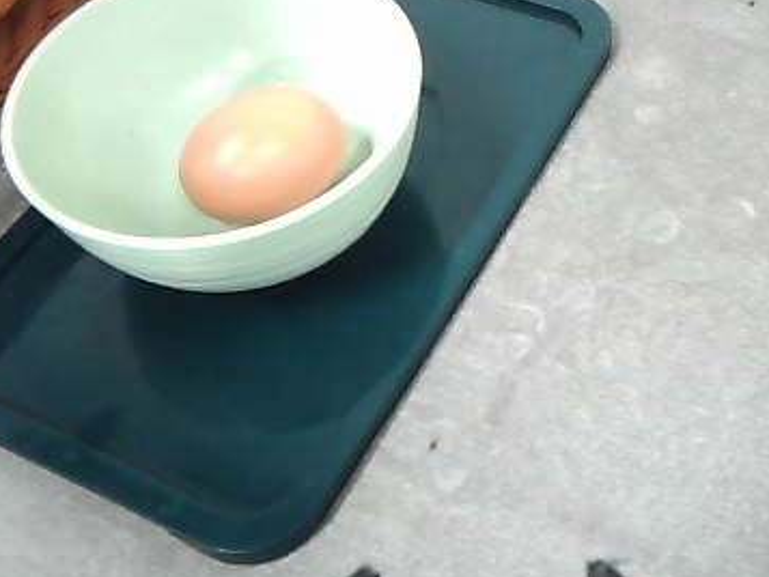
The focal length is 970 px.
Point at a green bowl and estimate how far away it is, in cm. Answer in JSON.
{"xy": [113, 87], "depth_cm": 34.4}
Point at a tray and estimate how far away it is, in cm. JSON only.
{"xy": [225, 414], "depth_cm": 31.5}
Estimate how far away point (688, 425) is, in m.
0.308
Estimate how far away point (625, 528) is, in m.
0.292
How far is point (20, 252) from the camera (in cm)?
35.4
